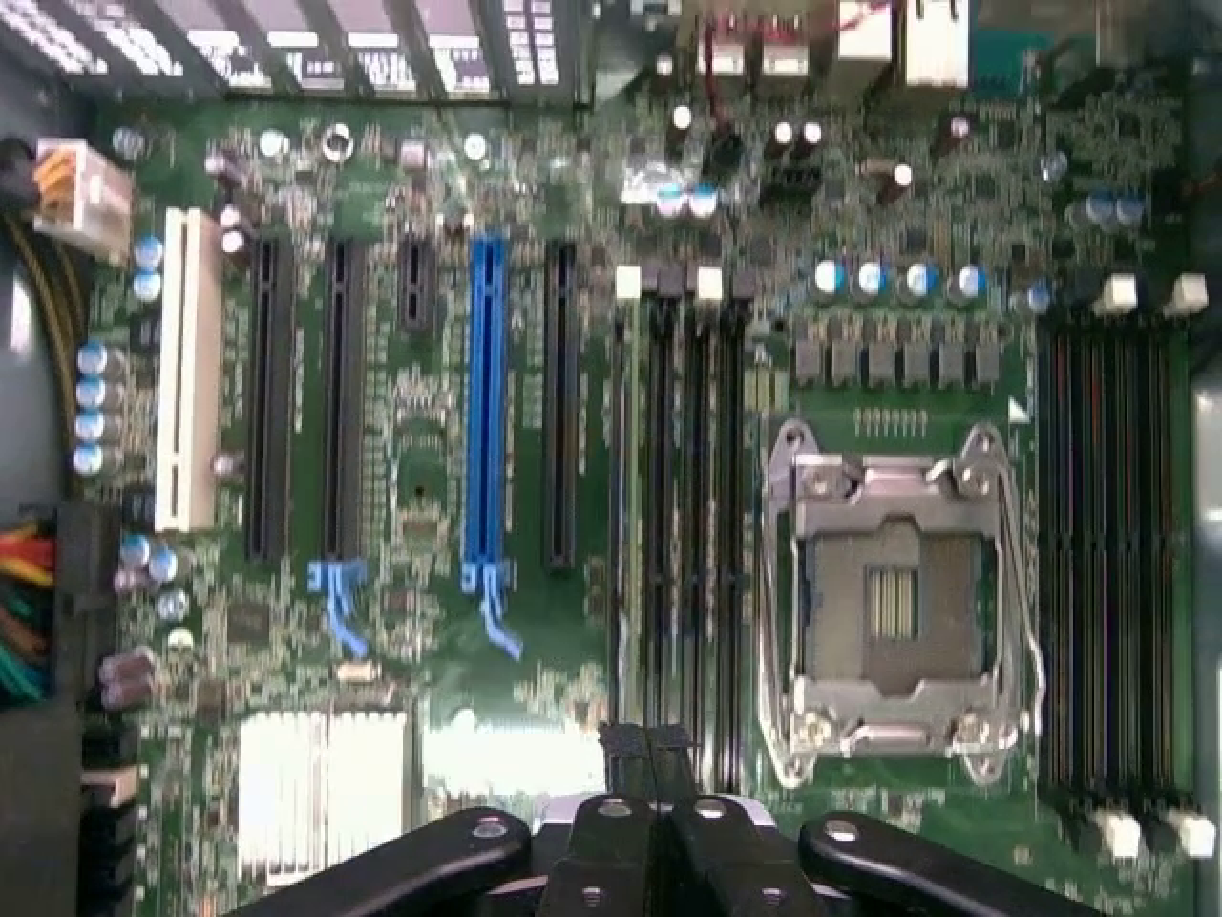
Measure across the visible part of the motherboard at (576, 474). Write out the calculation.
Real span: about 32.5 cm
Edge pixels: (81, 475), (1188, 473)
Span in pixels = sqrt((1188 - 81)^2 + (475 - 473)^2) = 1107 px
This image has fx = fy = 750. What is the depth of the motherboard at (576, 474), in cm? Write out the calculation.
Distance from the camera = focal length * real span / span in pixels = 750 * 32.5 / 1107 = 22.0 cm
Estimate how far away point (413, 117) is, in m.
0.222
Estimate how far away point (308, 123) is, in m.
0.221
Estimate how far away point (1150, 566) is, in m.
0.220
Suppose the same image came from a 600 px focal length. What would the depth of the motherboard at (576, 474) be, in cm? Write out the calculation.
Distance from the camera = focal length * real span / span in pixels = 600 * 32.5 / 1107 = 17.6 cm
